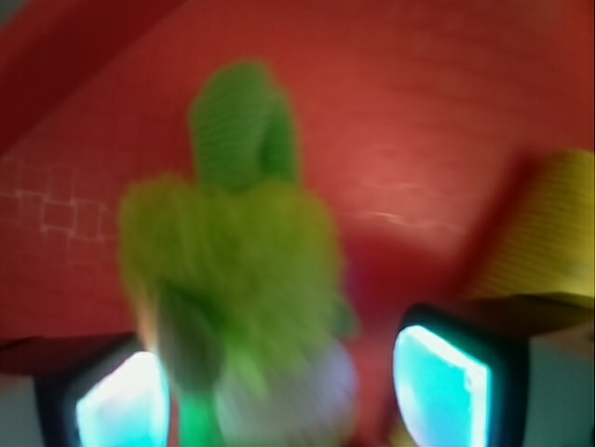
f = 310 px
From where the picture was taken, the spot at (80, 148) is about 77 millimeters away.
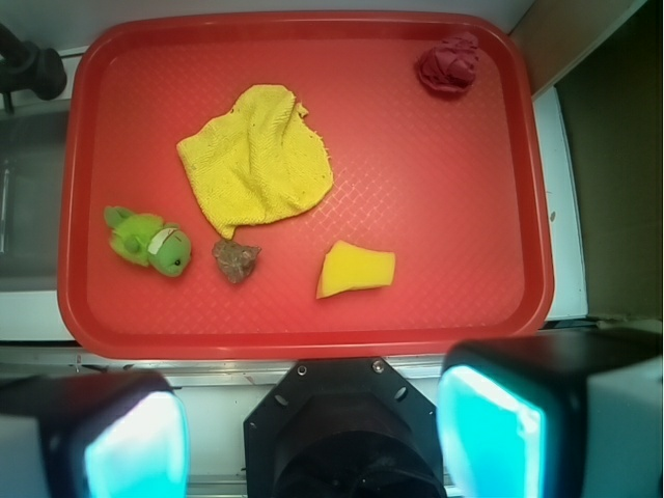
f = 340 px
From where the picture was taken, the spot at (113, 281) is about 278 millimeters away.
